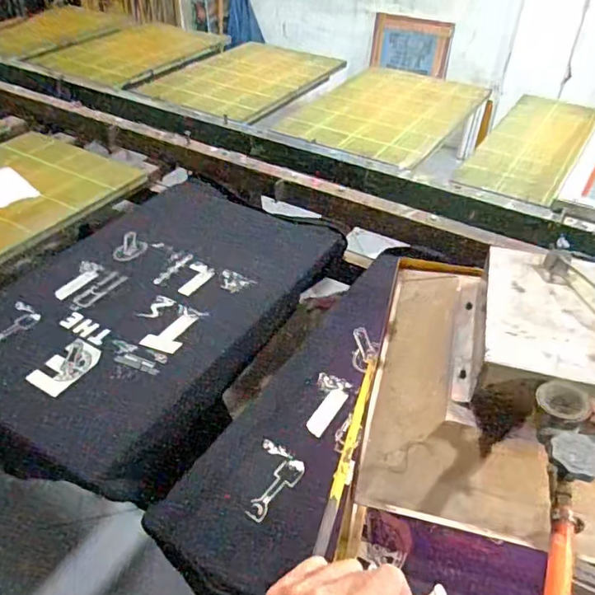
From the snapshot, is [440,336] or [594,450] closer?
[594,450]

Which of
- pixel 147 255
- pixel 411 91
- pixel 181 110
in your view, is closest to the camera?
pixel 147 255

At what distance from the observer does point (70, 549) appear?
1.52 m

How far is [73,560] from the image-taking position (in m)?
1.50

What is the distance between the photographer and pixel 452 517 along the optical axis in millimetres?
574

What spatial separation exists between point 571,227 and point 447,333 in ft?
1.54

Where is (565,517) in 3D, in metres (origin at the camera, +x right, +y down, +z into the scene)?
(0.216, 0.177, 0.442)

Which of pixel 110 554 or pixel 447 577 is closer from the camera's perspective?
pixel 447 577

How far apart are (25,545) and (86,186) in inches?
40.72

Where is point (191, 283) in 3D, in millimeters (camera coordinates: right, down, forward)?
(-180, -25, 932)

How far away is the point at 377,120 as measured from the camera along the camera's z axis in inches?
57.63

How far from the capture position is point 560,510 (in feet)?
1.46

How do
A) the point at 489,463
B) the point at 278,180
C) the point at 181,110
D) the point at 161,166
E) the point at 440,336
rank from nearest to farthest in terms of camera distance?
1. the point at 489,463
2. the point at 440,336
3. the point at 278,180
4. the point at 161,166
5. the point at 181,110

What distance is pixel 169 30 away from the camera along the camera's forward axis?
2.11m

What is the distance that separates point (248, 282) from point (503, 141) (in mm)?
785

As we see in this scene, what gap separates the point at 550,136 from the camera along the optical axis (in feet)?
4.40

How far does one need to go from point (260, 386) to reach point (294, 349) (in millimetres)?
88

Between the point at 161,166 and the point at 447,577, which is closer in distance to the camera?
the point at 447,577

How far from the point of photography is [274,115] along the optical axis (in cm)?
148.0

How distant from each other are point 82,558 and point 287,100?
4.516ft

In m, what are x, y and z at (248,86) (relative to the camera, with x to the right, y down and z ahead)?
(-0.142, -0.610, 1.588)

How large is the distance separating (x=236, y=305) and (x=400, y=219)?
1.267 feet

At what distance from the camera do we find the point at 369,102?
5.083 feet
